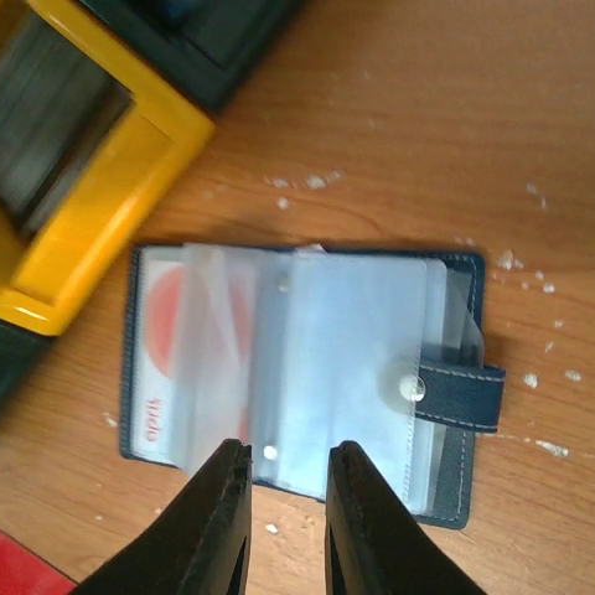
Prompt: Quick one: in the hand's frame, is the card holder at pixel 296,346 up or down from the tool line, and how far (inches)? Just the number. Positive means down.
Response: 1.4

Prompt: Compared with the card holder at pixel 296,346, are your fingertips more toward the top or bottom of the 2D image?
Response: bottom

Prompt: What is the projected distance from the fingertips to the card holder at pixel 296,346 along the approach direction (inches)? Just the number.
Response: 3.7

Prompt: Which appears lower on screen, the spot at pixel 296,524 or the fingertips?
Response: the spot at pixel 296,524

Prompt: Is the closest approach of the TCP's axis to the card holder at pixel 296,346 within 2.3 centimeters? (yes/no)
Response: no

